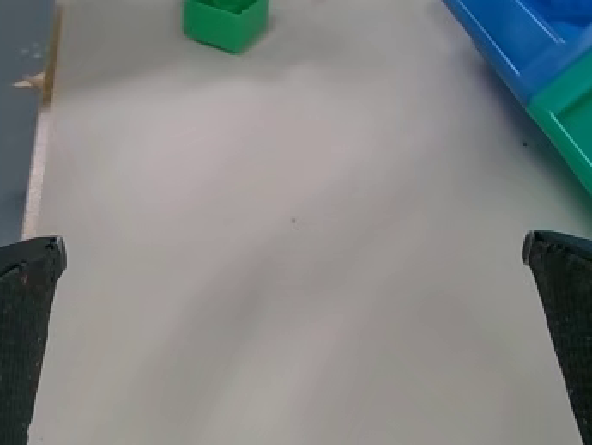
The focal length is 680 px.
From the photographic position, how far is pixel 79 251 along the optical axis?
0.775 feet

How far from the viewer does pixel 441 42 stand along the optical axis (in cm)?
37.8

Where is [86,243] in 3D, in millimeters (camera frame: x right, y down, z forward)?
(-75, 7, 239)

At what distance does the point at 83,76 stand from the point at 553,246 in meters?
0.273

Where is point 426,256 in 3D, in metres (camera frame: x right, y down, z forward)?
(0.047, 0.012, 0.248)

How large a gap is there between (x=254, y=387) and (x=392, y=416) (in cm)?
4.1

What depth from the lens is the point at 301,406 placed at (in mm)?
198

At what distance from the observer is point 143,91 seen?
0.317 meters

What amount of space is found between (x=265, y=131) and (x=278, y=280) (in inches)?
3.57

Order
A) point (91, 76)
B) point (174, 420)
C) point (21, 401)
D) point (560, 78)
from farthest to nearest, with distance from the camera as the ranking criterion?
1. point (91, 76)
2. point (560, 78)
3. point (174, 420)
4. point (21, 401)

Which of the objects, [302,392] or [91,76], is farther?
[91,76]

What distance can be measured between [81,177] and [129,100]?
0.197ft

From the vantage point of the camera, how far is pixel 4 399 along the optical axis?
0.078m

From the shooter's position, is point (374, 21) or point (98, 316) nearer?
point (98, 316)

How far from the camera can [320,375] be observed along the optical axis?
0.207 m

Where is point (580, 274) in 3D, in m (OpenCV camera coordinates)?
(0.037, 0.007, 0.090)

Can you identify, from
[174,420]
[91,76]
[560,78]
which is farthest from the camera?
[91,76]

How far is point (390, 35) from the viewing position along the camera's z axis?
1.242 ft

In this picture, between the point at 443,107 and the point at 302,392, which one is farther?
the point at 443,107

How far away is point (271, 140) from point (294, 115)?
0.90 inches

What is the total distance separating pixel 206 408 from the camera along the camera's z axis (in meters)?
0.195

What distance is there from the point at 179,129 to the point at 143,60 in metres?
0.062

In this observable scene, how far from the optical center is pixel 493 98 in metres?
0.339
